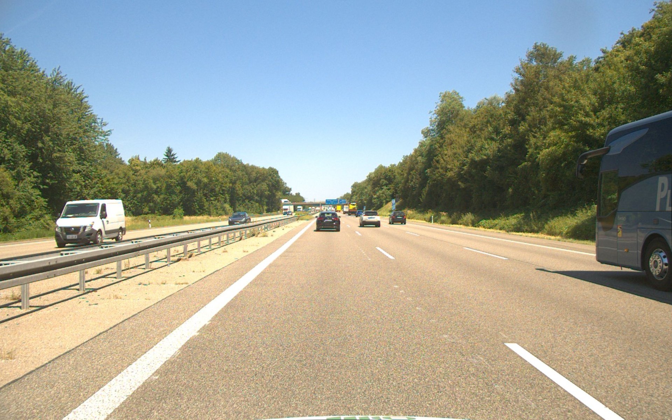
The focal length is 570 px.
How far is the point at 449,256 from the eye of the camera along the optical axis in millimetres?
20186

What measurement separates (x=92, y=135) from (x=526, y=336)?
226ft

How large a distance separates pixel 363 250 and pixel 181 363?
17.3 meters

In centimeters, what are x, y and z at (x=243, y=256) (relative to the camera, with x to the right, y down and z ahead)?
(-343, 166, 1981)

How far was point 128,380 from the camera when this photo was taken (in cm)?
526

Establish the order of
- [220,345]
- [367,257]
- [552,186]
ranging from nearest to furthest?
[220,345] → [367,257] → [552,186]

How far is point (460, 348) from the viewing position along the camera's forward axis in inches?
258

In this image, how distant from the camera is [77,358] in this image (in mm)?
6077

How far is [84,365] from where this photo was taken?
5.68 meters

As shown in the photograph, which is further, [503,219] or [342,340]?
[503,219]

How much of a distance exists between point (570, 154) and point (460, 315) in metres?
36.4

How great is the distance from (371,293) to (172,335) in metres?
4.58

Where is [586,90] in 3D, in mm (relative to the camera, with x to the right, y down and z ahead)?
(16774, -7608, 38771)

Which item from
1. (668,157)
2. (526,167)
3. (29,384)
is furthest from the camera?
(526,167)

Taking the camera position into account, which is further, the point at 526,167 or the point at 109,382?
the point at 526,167

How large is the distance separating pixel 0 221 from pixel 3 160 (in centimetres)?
648

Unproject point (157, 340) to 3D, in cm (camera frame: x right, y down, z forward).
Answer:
(-222, 155, 683)

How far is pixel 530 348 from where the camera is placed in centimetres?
646

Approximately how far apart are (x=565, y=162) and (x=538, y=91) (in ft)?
39.2

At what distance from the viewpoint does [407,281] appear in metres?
12.6

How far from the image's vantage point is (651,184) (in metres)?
11.6

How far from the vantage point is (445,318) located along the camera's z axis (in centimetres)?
839

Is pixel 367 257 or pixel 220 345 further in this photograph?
pixel 367 257
